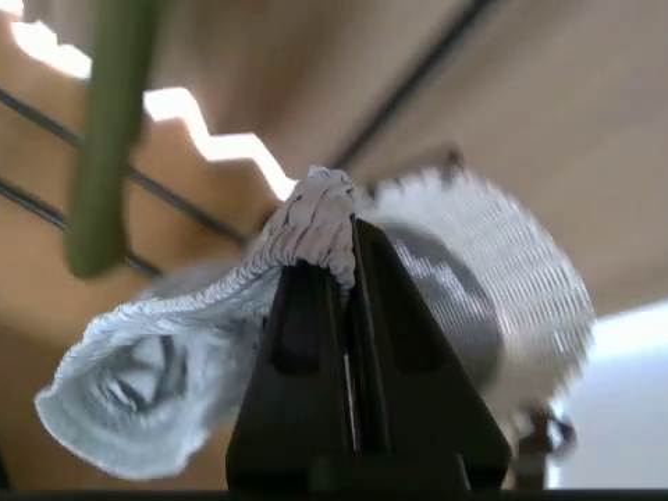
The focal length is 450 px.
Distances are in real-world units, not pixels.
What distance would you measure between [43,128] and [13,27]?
0.210 meters

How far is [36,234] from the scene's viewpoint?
0.699 m

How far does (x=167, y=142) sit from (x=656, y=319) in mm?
1017

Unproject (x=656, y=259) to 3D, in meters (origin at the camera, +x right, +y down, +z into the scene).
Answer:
(0.595, 0.017, 0.873)

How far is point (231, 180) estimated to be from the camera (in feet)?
2.924

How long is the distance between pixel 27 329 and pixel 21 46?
509 mm

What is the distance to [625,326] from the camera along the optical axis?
97.5 cm

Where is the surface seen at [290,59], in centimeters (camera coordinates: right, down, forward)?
(-7.7, -32.9, 77.6)

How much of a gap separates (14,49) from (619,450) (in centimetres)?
133.3

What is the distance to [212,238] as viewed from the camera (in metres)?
0.828

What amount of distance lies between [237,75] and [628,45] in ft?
2.016

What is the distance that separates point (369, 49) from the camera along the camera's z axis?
740 millimetres

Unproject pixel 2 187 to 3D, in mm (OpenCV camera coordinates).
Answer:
(-534, -102, 689)

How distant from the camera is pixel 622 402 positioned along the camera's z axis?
914 millimetres

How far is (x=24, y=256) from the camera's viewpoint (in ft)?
2.244

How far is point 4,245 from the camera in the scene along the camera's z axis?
675 mm

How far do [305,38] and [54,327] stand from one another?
611mm

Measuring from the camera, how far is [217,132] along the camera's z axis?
0.906 metres
